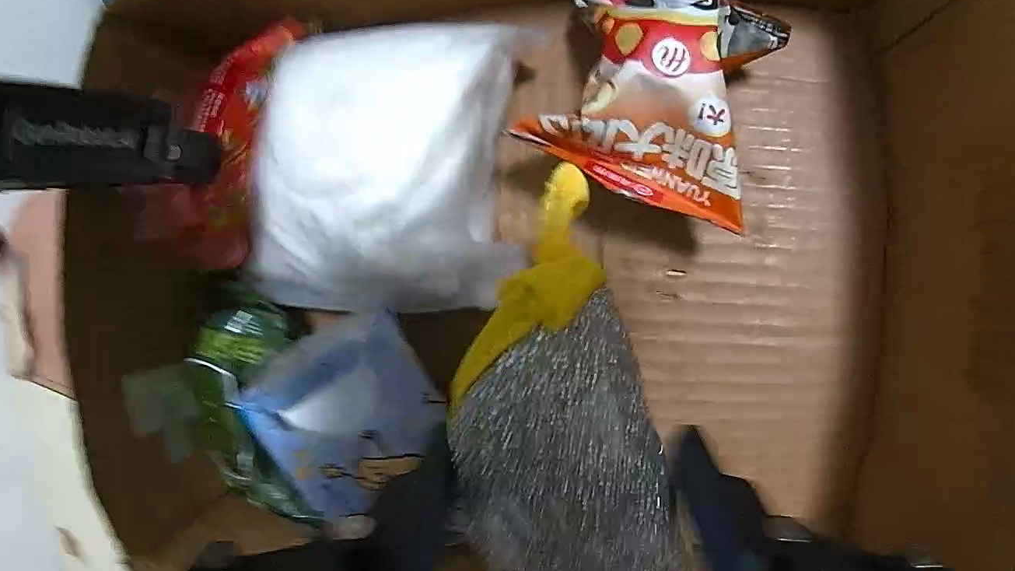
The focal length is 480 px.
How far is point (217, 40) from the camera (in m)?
0.152
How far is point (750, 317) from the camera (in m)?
0.170
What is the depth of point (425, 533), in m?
0.079
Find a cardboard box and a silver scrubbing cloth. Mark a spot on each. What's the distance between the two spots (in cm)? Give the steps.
Cardboard box: at (959, 189), depth ~ 11.2 cm
Silver scrubbing cloth: at (570, 469), depth ~ 9.8 cm
Difference in the image plane ~ 14.5 cm
Depth difference = 11.2 - 9.8 = 1.4 cm
Distance = sqrt(difference in the image plane**2 + depth difference**2) = sqrt(14.5**2 + 1.4**2) = 14.6 cm
